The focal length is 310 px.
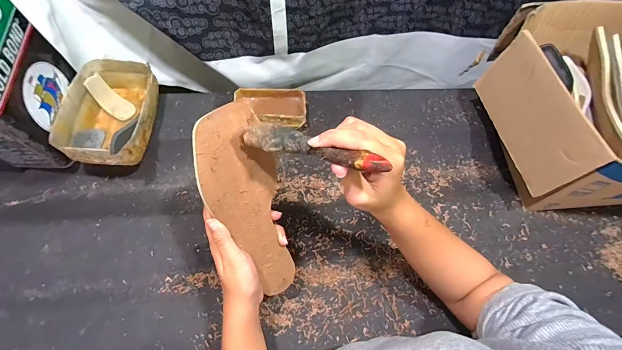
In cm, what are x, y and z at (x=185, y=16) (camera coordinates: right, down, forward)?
(-24.8, -31.2, 62.2)

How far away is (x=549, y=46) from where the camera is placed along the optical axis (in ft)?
1.761

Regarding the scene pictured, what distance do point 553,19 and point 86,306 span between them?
2.909ft

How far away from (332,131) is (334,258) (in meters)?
0.287

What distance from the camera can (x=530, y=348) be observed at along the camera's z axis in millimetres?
267

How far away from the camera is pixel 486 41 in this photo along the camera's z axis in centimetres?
76.0

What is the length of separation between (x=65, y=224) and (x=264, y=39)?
0.503 m

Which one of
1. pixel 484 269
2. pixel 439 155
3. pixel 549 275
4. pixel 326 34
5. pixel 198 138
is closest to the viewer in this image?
pixel 198 138

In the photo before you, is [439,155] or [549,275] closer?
[549,275]

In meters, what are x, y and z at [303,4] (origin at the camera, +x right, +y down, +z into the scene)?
(-0.014, -0.334, 0.615)

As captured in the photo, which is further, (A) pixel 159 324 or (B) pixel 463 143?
(B) pixel 463 143

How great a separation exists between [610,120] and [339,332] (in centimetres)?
52.1

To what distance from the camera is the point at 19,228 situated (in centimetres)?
50.1

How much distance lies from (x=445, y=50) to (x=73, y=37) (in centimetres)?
86.1

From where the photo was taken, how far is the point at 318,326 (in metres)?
0.449

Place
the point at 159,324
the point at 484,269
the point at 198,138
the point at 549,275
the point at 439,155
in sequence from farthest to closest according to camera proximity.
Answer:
the point at 439,155, the point at 549,275, the point at 159,324, the point at 484,269, the point at 198,138

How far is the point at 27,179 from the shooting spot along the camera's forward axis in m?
0.562

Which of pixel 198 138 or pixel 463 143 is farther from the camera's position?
pixel 463 143

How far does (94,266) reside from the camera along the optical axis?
47.4 centimetres

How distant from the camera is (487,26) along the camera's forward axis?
29.29 inches

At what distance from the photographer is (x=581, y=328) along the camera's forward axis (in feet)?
0.889

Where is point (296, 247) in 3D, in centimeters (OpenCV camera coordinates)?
(-2.2, 11.4, 49.3)

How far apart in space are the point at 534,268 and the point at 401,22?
0.576 metres
